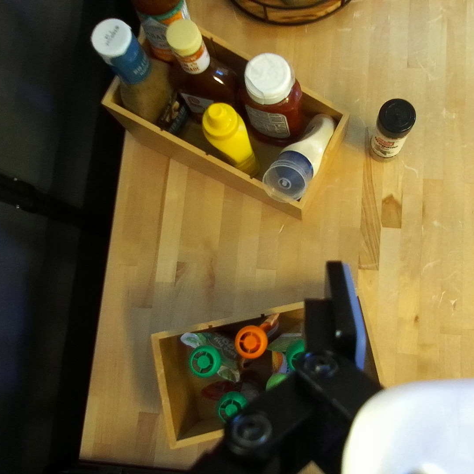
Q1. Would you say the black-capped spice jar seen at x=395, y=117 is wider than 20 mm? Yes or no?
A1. yes

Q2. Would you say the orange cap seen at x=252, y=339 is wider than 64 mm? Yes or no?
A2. no

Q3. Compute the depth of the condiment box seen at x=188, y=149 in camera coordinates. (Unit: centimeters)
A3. 57.2 cm

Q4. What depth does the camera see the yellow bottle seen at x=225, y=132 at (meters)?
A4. 0.523 m

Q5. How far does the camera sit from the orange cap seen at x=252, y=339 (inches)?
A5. 18.0 in

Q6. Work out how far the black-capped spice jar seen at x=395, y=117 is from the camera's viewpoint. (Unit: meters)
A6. 0.555 m

